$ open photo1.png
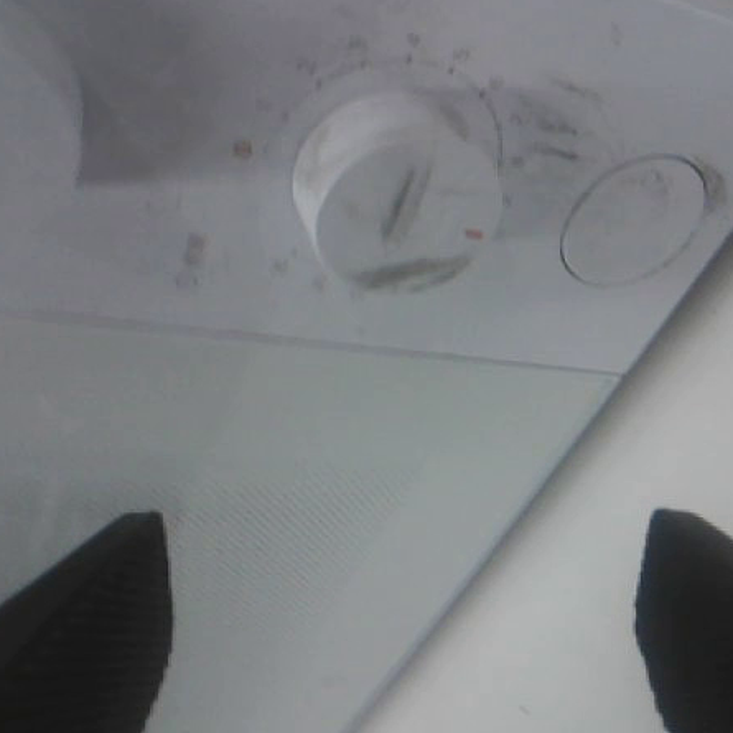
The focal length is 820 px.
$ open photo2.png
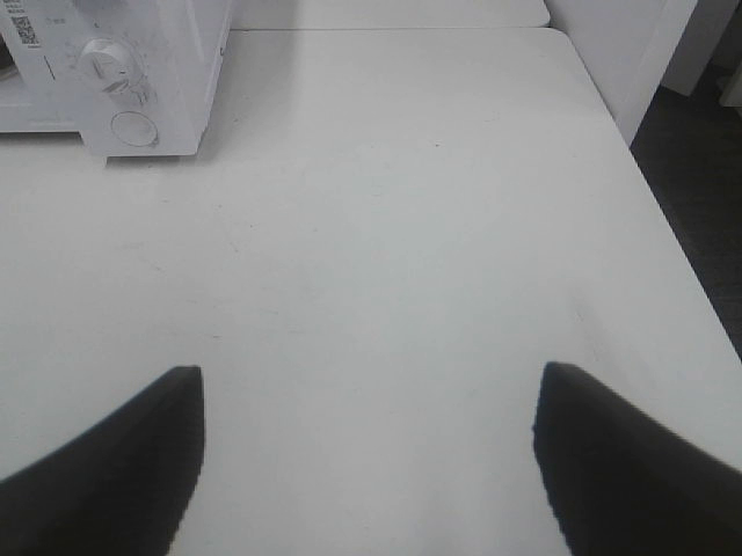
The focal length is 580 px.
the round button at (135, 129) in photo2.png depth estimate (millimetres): 486
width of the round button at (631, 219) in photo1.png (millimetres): 34
